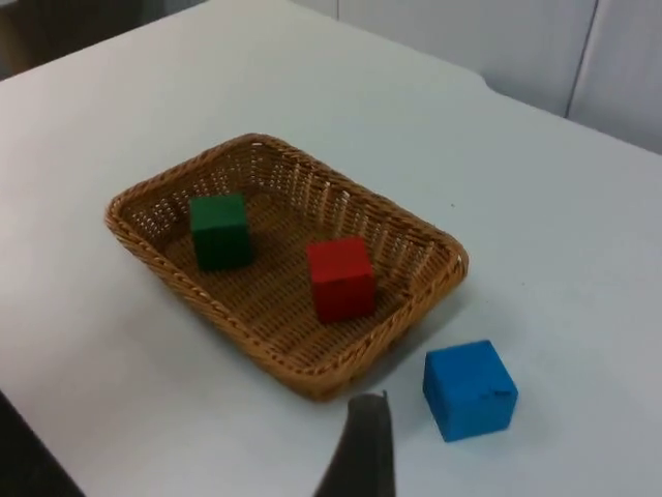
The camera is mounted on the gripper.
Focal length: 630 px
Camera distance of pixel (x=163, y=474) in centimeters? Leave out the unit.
44.8

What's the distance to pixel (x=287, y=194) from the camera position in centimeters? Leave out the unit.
64.3

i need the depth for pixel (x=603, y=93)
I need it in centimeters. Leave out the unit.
76.2

